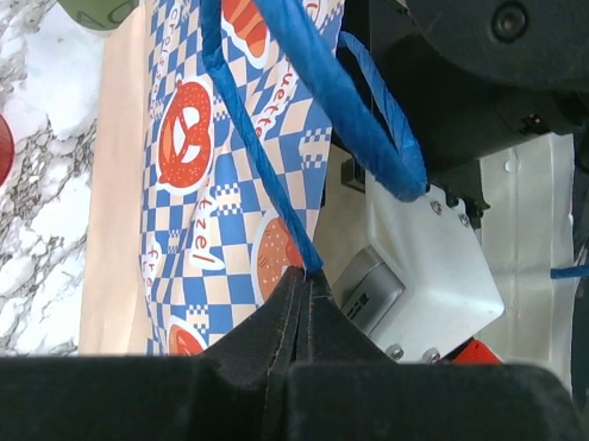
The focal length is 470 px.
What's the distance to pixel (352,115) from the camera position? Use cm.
8.9
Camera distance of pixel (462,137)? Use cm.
16.5
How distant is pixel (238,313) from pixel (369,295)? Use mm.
65
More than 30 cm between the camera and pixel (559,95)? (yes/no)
no
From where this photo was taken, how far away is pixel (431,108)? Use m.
0.165
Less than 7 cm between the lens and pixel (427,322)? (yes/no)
no
